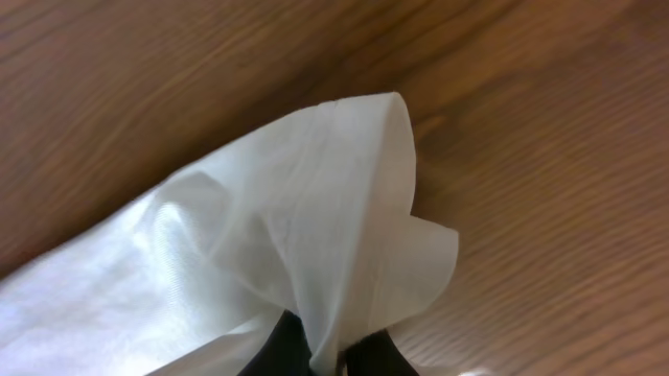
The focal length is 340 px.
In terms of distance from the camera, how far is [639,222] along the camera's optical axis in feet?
0.542

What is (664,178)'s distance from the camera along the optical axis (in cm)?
16.5

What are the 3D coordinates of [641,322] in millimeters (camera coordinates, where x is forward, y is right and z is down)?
(162, 149, 66)

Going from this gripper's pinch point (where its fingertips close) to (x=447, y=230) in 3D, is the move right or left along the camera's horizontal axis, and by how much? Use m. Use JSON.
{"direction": "right", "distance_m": 0.061}

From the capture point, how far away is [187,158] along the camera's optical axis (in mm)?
205

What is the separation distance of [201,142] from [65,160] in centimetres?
9.6

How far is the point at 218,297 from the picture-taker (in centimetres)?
19.1

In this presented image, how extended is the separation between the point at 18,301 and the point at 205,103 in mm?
170

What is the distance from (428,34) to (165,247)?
0.191 m

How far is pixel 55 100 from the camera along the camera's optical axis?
22.2 centimetres

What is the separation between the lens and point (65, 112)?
22.0 centimetres

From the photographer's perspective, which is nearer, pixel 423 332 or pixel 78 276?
pixel 423 332

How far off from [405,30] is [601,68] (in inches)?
4.04

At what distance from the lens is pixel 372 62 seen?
191 mm

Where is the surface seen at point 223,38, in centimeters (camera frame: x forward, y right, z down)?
(20.6, -6.6, -9.1)

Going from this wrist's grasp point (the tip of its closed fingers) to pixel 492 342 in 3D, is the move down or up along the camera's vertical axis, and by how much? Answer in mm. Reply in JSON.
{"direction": "down", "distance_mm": 45}

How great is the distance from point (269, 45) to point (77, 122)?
136mm

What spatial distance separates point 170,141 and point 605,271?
0.248 m

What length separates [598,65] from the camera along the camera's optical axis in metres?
0.173

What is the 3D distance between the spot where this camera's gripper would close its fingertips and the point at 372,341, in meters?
0.033

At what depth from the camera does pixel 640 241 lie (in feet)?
0.540

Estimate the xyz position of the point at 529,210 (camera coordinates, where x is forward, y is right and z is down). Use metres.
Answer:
(0.173, 0.102, 0.012)

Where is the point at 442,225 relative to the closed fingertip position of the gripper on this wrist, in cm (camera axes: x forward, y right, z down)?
(8.5, 5.9, -1.4)

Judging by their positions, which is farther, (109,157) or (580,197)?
(109,157)

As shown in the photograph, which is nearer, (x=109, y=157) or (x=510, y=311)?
(x=510, y=311)
